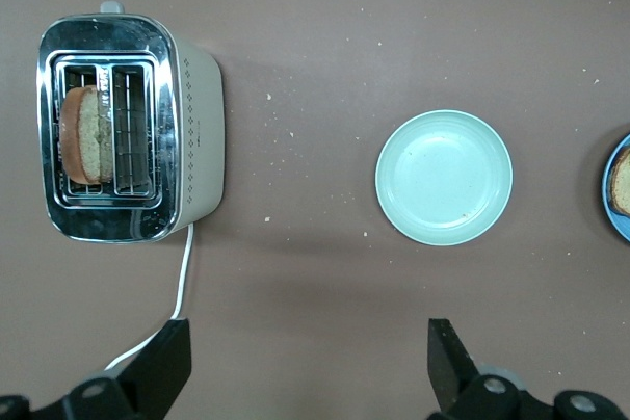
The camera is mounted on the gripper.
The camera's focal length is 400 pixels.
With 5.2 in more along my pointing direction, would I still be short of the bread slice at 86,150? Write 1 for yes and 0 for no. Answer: 1
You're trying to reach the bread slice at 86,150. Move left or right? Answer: Should be left.
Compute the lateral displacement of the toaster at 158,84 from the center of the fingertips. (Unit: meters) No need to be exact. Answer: My estimate is 0.18 m to the left.
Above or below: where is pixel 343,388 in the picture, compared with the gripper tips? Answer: In the picture, pixel 343,388 is below the gripper tips.
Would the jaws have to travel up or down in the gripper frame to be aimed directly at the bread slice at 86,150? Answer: The gripper should go up.
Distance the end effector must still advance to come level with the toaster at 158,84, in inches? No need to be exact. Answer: Roughly 11 in.
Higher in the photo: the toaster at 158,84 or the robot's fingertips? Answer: The toaster at 158,84 is higher in the photo.
